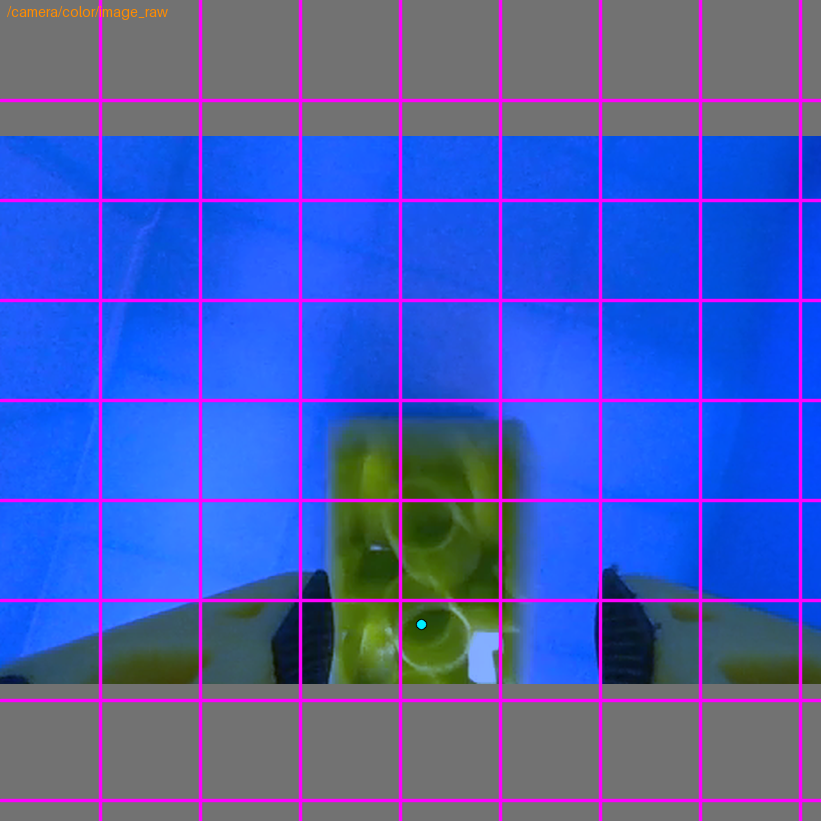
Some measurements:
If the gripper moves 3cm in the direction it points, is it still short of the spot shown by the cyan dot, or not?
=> no
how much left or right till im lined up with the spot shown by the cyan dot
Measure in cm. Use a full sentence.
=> Measured left/right from the fingertips, the spot shown by the cyan dot sits 0.7cm left.
